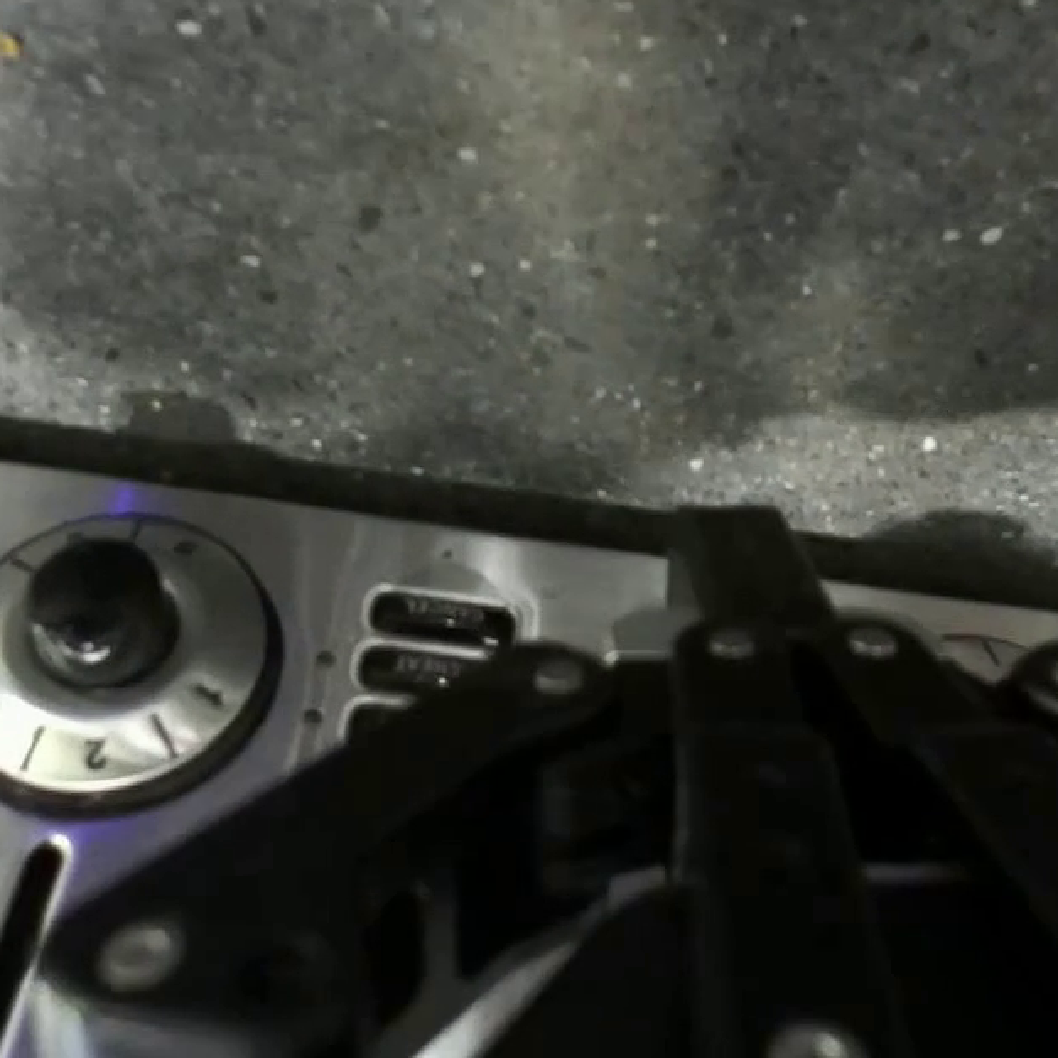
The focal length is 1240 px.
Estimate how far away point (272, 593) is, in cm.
20.2
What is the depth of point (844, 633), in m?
0.130
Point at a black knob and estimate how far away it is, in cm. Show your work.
Position in the image: (102, 609)
Edges: (26, 617), (176, 611)
Span in the image = √((176 − 26)² + (617 − 611)²) = 150 px
Real span ≈ 2.1 cm
Depth = focal length × real span / span in the image = 1240 × 2.1 / 150 = 17.4 cm
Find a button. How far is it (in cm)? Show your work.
Position in the image: (439, 620)
Edges: (370, 608), (516, 629)
Span in the image = √((516 − 370)² + (629 − 608)²) = 148 px
Real span ≈ 2.5 cm
Depth = focal length × real span / span in the image = 1240 × 2.5 / 148 = 20.9 cm
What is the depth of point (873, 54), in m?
0.154
